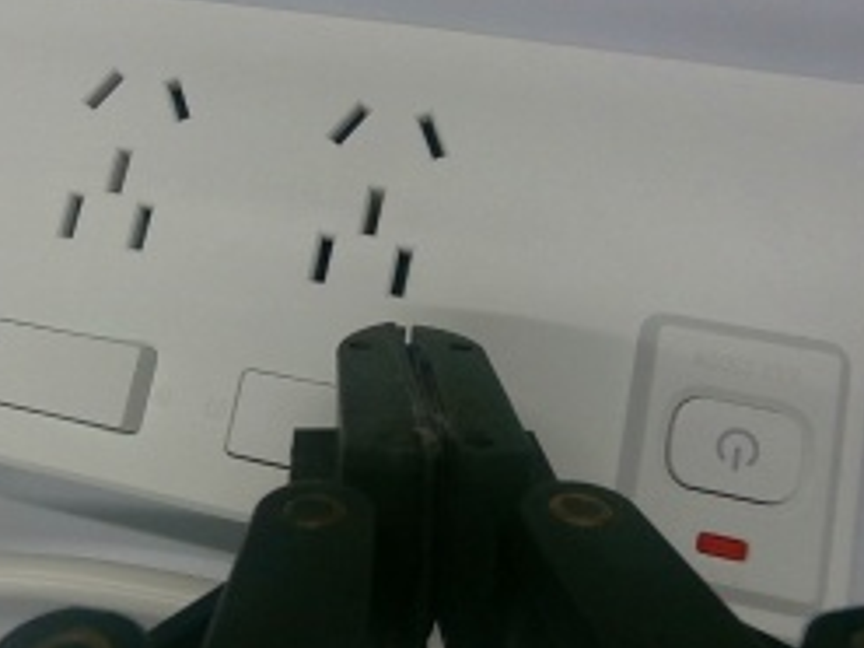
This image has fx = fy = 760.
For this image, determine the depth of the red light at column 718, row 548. 103 mm
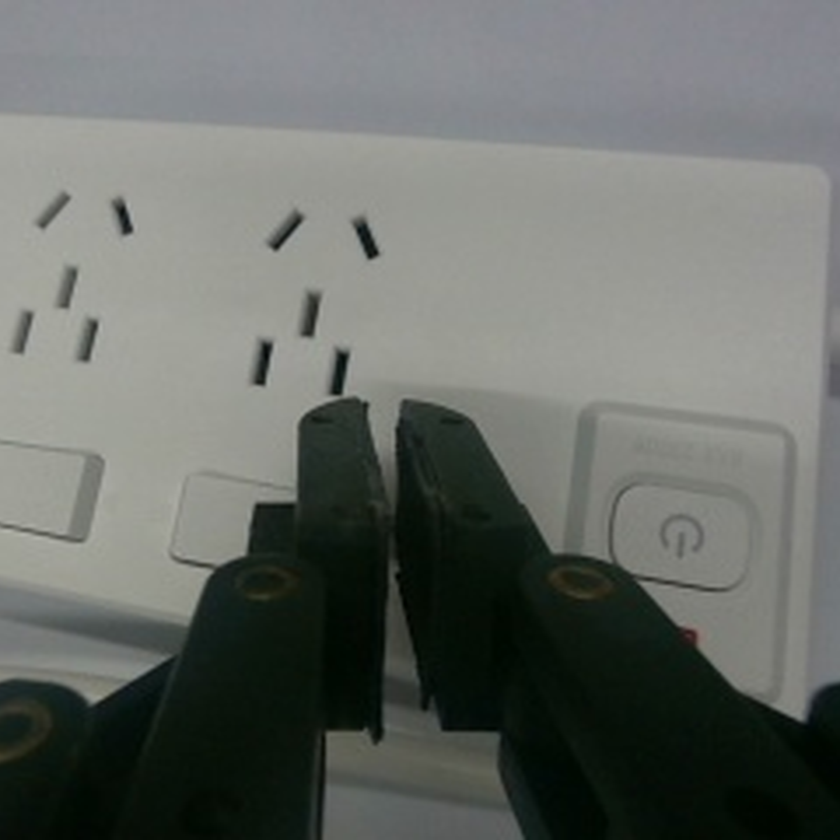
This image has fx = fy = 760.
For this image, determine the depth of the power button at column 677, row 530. 104 mm
